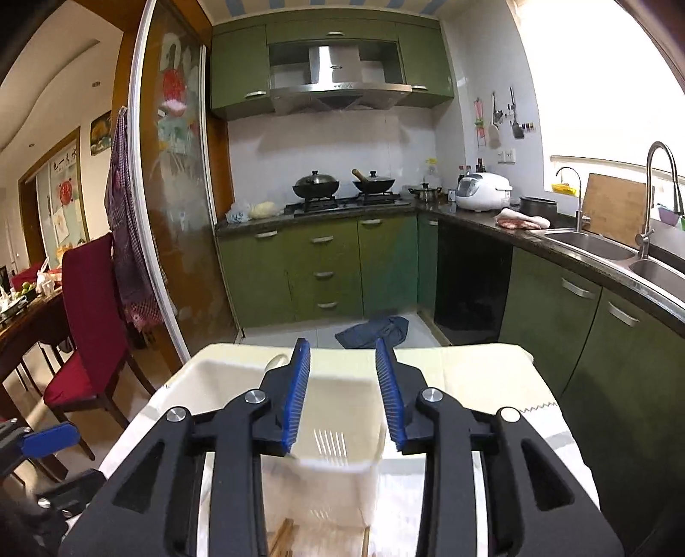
Query: Please compute the straight-line distance between the surface at (460, 146) and the surface at (197, 325).
Result: 2.08m
Query: What is the distance between the camera and the surface at (272, 421)?
Result: 0.07m
Query: Along the optical axis, what's the offset from the surface at (398, 492) to the surface at (460, 146)?
Result: 1.44m
Query: How far from the camera would you say the surface at (227, 331) is?
Result: 1.58m
